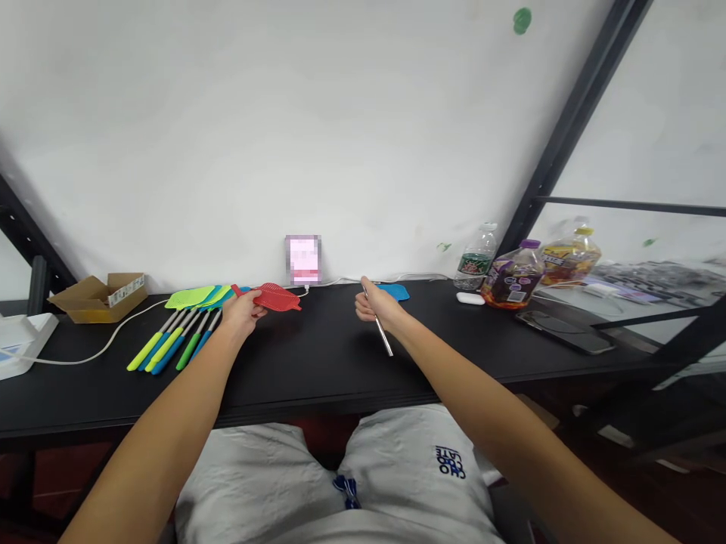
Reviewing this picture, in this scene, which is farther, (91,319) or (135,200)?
(135,200)

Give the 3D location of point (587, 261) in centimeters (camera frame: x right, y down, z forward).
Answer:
(55.0, -3.4, 72.0)

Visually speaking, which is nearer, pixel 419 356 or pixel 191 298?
pixel 419 356

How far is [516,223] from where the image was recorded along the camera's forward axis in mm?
737

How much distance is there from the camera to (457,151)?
0.598 meters

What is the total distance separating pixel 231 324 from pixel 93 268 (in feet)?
1.595

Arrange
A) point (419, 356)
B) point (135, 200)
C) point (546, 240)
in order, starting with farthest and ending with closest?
point (546, 240), point (135, 200), point (419, 356)

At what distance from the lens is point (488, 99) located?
549 millimetres

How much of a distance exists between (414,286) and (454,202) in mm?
323

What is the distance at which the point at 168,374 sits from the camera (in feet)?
1.056

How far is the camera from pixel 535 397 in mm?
1060

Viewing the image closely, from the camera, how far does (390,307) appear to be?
408 mm

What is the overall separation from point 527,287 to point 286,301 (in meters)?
0.510

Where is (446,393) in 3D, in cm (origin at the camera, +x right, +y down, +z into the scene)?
(10.4, 21.2, 34.0)

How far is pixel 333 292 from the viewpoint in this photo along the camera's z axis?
2.264ft

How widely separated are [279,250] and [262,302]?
9.06 inches

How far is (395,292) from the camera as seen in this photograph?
641 mm

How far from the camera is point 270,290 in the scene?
0.484 metres

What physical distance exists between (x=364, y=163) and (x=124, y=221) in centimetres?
58.6

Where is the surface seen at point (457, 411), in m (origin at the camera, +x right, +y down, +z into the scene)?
(0.113, 0.231, 0.328)

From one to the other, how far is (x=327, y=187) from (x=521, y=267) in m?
0.481

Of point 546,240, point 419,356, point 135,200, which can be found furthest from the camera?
point 546,240

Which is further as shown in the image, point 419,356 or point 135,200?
point 135,200
